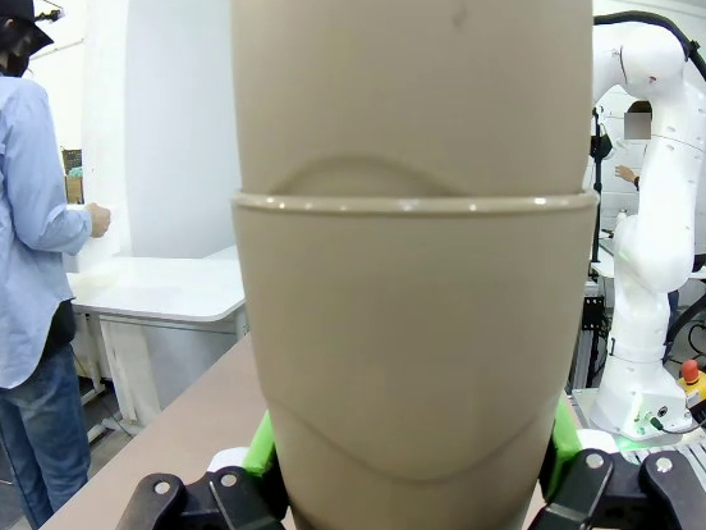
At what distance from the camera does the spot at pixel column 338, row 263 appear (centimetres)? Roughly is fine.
7cm.
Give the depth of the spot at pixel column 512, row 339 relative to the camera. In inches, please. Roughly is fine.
3in.
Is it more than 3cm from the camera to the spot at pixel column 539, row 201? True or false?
True.
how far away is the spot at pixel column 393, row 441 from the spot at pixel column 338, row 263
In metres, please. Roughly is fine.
0.03m.
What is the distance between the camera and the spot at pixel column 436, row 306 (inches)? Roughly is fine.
3in.
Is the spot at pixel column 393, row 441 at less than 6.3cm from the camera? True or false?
False.
